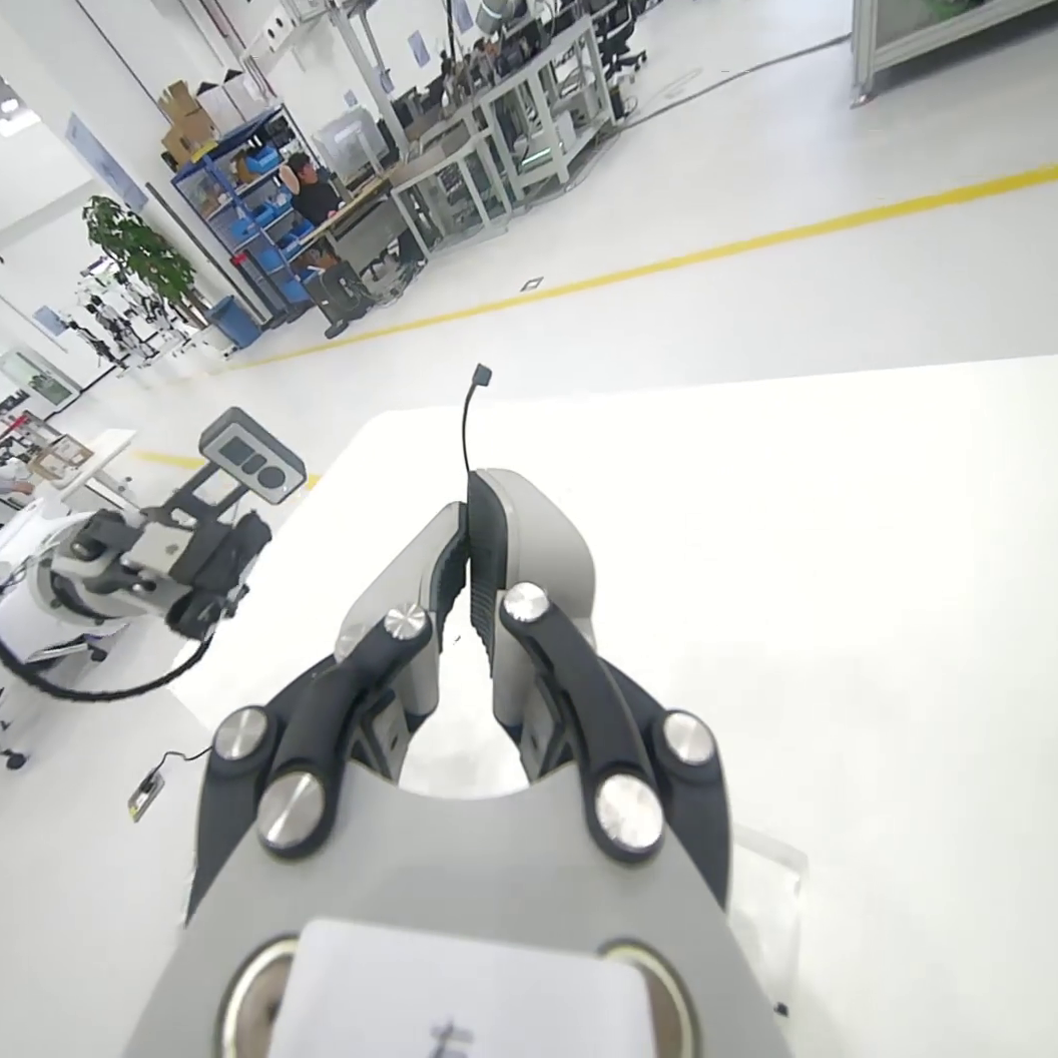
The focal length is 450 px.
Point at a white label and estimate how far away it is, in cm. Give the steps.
Pixel: (364, 990)
Opposite edges: (288, 988), (644, 988)
Span in pixels = 644 - 288 = 356 px
Actual span ~ 3.5 cm
Distance from the camera = focal length * actual span / span in pixels = 450 * 3.5 / 356 = 4.4 cm
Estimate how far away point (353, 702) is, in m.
0.069
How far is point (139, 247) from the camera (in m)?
4.602
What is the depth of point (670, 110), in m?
3.391
